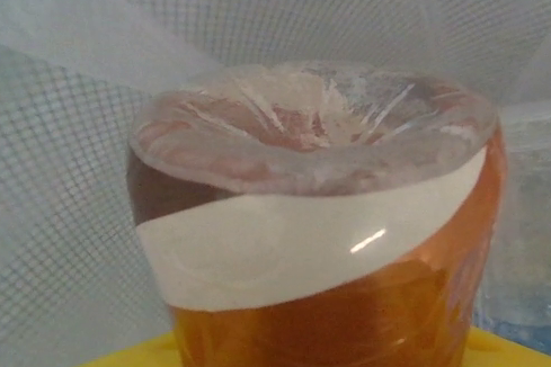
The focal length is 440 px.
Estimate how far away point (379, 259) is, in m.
0.054
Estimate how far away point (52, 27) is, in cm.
11.1
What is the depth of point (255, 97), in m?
0.090
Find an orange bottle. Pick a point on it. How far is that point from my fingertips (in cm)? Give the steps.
Where the fingertips would meet: pixel (326, 350), depth ≈ 9.3 cm
Orange bottle: pixel (326, 286), depth ≈ 5.3 cm
Ahead = object depth − fingertip depth = 5.3 − 9.3 = -4.0 cm
Right of the fingertips ≈ -0.1 cm
Down from the fingertips ≈ -2.3 cm
Total distance = √(ahead² + right² + down²) = √((-4.0)² + (-0.1)² + (-2.3)²) = 4.6 cm
